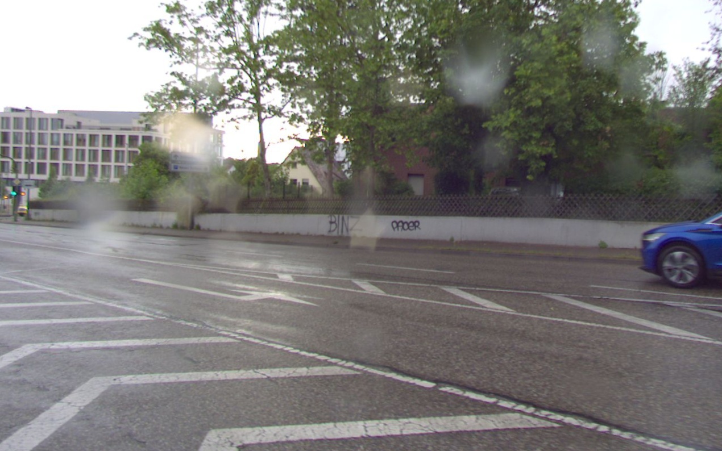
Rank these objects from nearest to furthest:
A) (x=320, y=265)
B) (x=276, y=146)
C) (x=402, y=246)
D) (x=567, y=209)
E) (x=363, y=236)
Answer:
(x=320, y=265)
(x=567, y=209)
(x=402, y=246)
(x=363, y=236)
(x=276, y=146)

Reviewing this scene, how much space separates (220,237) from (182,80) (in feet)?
26.4

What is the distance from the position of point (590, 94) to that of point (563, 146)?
172cm

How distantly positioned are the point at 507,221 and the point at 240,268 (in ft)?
28.2

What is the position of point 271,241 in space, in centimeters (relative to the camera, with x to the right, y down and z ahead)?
(-350, 60, 2312)

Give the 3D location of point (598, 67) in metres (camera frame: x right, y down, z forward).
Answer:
(7.59, -4.91, 17.20)

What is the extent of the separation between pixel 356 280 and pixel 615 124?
987cm

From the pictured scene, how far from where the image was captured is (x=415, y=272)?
39.7ft

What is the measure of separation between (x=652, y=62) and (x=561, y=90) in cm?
497

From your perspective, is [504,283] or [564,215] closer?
[504,283]

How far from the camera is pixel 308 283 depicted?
35.4 feet

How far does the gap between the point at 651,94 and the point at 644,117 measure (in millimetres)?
1497

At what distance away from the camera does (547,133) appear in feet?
53.0

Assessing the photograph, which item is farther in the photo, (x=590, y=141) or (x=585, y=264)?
(x=590, y=141)

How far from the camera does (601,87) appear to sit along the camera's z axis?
15254 millimetres

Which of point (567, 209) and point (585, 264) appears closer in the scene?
point (585, 264)

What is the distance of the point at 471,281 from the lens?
10.5 m

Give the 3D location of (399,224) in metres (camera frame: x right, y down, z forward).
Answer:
(1.45, -0.06, 20.98)

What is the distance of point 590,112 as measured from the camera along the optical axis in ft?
50.6

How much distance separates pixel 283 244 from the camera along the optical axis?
2204cm

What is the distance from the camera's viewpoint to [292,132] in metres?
28.0

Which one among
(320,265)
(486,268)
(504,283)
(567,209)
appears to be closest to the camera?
(504,283)

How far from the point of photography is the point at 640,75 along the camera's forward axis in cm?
1738
